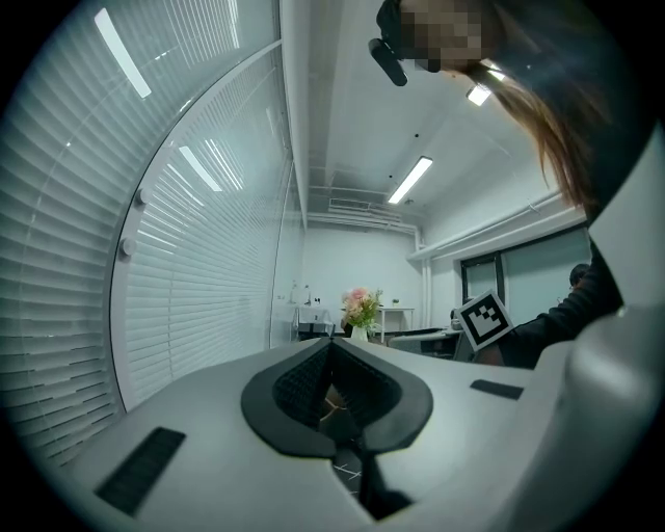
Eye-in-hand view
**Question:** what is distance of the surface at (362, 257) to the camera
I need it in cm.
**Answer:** Relative to the camera, the surface at (362, 257) sits at a depth of 364.2 centimeters.

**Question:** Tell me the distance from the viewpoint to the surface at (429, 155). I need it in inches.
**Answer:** From the viewpoint of this photo, the surface at (429, 155) is 85.1 inches away.

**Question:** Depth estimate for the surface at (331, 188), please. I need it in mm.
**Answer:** Seen from the camera, the surface at (331, 188) lies at a depth of 3079 millimeters.

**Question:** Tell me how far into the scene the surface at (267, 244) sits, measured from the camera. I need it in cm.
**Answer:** The depth of the surface at (267, 244) is 103.6 centimeters.

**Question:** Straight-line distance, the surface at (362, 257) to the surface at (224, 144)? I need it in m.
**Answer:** Between the surface at (362, 257) and the surface at (224, 144), the distance is 3.431 meters.

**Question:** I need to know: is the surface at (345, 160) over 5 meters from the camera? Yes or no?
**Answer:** no

